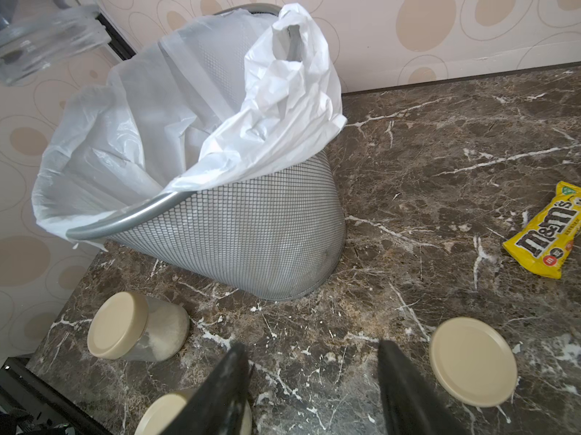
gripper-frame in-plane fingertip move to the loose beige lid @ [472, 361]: right 17 cm, down 17 cm
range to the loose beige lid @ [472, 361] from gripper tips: 27 cm
